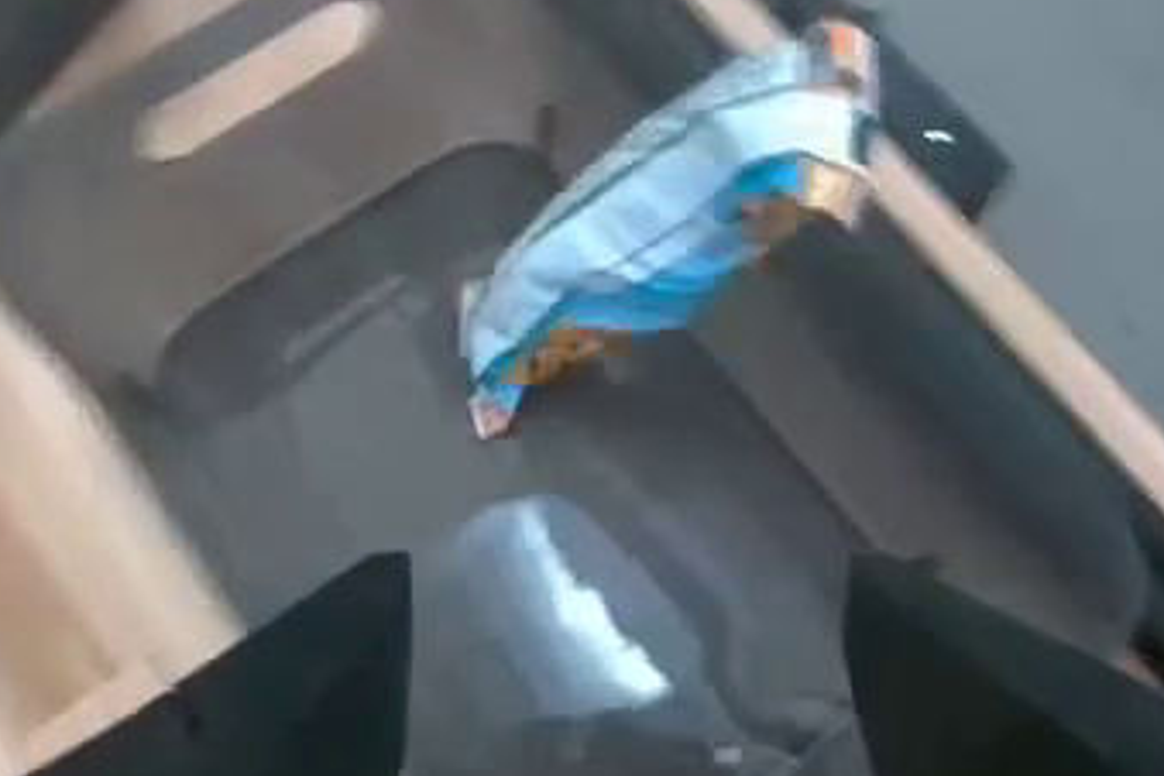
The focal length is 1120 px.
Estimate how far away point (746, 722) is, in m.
0.258
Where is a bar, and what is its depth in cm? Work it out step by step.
Position in the image: (678, 214)
Opposite edges: (617, 141), (711, 293)
Apparent size = sqrt((711 - 617)^2 + (293 - 141)^2) = 179 px
Actual size ≈ 3.5 cm
Distance = focal length * actual size / apparent size = 1120 * 3.5 / 179 = 21.9 cm
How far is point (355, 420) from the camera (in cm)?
28.0
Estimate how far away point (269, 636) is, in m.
0.085
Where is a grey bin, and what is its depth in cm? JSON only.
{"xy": [973, 523], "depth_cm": 25.4}
